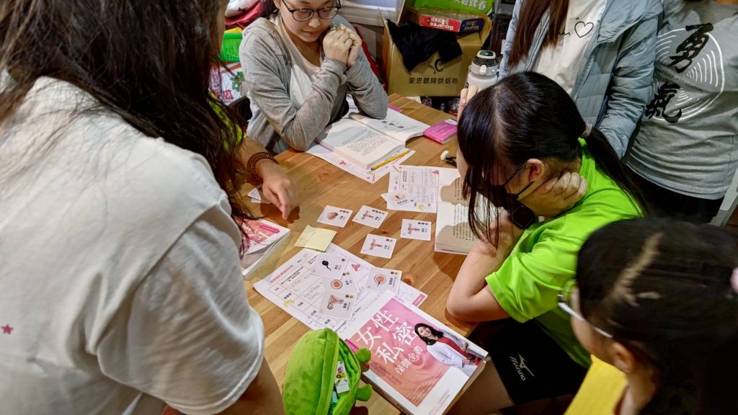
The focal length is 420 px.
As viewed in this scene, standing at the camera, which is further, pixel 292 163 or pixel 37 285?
pixel 292 163

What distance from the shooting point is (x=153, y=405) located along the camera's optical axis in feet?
1.92

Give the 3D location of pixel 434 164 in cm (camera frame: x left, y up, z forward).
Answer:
(-24, 16, 154)

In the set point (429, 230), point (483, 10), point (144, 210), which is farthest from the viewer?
point (483, 10)

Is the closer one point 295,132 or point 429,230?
point 429,230

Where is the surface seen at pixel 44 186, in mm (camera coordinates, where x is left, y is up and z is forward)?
(294, 19, 382)

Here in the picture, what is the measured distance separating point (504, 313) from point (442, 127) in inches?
36.2

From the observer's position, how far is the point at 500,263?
107 centimetres

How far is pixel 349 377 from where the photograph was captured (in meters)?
0.82

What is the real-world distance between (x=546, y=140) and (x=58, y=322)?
3.07ft

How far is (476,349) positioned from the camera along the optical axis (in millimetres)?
934

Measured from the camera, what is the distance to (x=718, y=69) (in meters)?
1.39

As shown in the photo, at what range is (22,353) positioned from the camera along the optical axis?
16.6 inches

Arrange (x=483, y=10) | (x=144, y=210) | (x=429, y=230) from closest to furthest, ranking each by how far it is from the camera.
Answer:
(x=144, y=210) → (x=429, y=230) → (x=483, y=10)

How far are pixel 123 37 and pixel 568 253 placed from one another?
90cm

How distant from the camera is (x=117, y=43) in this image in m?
0.43

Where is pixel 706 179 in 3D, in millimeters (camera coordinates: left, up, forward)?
(-1235, 101, 1543)

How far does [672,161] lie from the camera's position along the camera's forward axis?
1.57 metres

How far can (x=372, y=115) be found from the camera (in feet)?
5.82

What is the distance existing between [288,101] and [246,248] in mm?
682

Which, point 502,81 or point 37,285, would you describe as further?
point 502,81

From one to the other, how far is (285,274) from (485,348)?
2.13ft

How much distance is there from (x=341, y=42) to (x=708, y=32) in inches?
49.5
